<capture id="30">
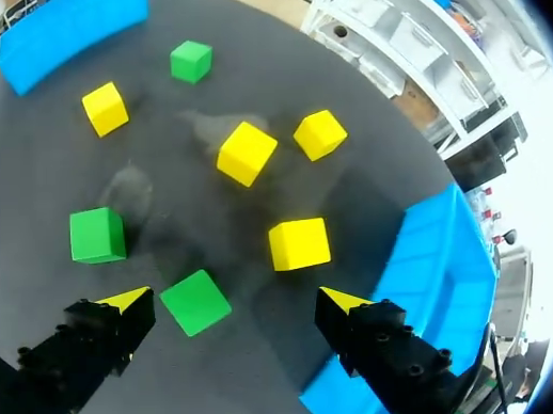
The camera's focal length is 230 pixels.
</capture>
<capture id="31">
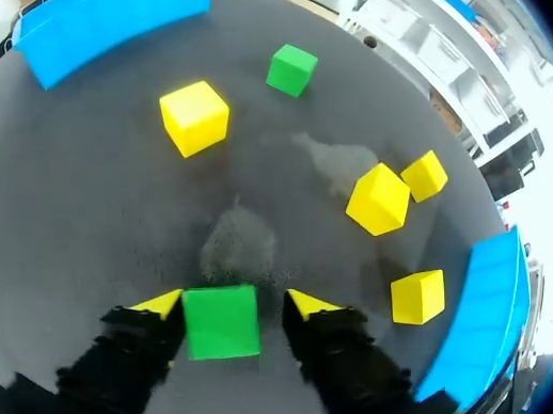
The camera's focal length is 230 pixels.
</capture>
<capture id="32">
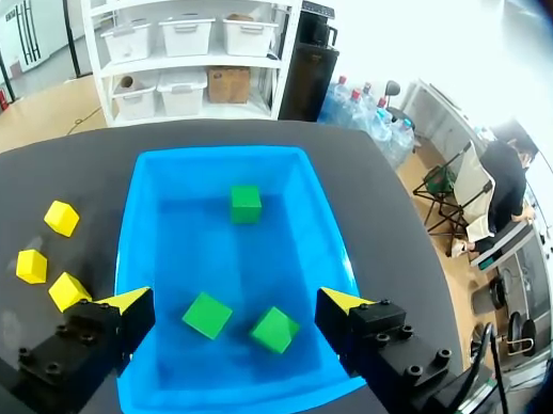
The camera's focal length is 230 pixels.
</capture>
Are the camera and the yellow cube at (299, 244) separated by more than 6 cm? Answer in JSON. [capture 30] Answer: {"answer": true}
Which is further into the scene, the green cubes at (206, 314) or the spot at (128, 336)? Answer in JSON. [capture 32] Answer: {"answer": "green cubes at (206, 314)"}
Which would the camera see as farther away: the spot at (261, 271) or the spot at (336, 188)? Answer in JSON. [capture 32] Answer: {"answer": "spot at (336, 188)"}
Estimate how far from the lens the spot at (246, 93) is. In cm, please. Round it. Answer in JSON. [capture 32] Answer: {"answer_cm": 139}
